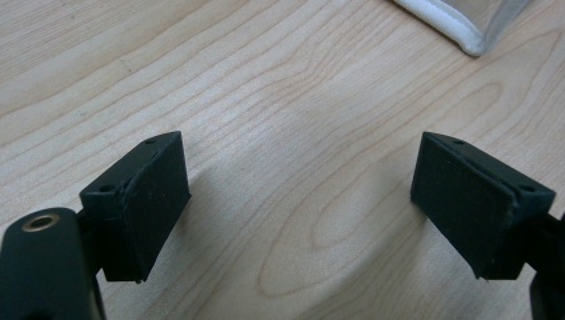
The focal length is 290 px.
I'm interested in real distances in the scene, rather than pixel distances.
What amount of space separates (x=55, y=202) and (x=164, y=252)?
4.7 cm

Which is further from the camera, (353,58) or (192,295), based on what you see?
(353,58)

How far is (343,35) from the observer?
0.139m

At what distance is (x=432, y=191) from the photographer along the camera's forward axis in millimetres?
88

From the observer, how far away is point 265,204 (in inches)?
4.18

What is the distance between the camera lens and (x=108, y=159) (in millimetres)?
112

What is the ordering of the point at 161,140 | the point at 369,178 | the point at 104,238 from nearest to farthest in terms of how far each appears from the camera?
the point at 104,238 < the point at 161,140 < the point at 369,178

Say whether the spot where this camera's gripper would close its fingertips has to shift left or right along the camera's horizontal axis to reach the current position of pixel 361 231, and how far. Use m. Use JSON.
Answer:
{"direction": "right", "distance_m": 0.023}

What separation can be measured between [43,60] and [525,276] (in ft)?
0.684

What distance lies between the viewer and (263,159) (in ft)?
0.371

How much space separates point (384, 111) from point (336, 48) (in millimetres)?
39

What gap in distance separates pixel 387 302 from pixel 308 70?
9.7 centimetres

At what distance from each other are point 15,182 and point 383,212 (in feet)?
0.452

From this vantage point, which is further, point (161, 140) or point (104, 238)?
point (161, 140)

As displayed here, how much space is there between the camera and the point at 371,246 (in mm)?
101

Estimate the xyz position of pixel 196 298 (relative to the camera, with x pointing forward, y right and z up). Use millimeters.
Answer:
(94, -28, -45)

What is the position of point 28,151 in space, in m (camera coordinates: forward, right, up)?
(0.113, -0.100, 0.004)

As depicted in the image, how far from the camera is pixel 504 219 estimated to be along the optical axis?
6.4 cm

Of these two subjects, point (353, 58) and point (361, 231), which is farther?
point (353, 58)

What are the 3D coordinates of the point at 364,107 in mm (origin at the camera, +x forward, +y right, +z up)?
(123, 35, 23)

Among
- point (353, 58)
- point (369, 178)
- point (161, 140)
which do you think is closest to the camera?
point (161, 140)

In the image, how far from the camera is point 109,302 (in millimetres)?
93

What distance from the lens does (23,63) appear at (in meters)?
0.130

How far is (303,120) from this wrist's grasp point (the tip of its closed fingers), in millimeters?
17

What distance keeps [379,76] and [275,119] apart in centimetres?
5.2

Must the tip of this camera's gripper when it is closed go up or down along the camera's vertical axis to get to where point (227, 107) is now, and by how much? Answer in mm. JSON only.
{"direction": "up", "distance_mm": 18}

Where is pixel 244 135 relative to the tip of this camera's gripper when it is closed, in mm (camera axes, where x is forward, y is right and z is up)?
(9, -20, 5)
